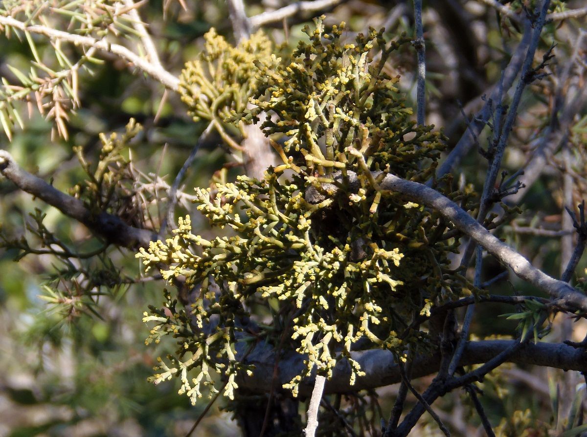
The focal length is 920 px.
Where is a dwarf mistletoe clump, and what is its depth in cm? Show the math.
Location: (313, 220)
Edges: (231, 393), (404, 38)
Size in the image = √((404 − 231)² + (393 − 38)²) = 395 px
Real size ≈ 16.0 cm
Depth = focal length × real size / size in the image = 920 × 16.0 / 395 = 37.3 cm
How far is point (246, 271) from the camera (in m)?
0.37
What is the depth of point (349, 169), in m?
0.36
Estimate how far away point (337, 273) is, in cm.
36.2
